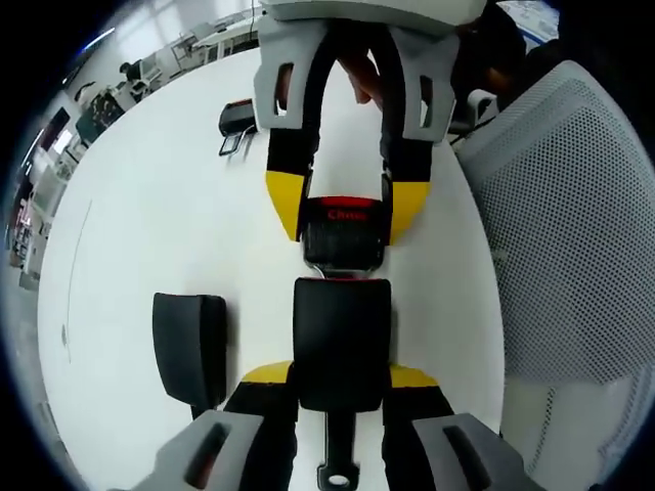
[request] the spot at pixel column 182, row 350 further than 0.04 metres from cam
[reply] yes
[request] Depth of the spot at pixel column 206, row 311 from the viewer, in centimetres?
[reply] 10.6 centimetres
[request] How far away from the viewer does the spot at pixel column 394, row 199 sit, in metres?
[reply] 0.112 metres
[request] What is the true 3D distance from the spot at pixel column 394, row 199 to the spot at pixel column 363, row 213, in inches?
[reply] 0.8 inches
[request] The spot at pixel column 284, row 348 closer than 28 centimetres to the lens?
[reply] yes
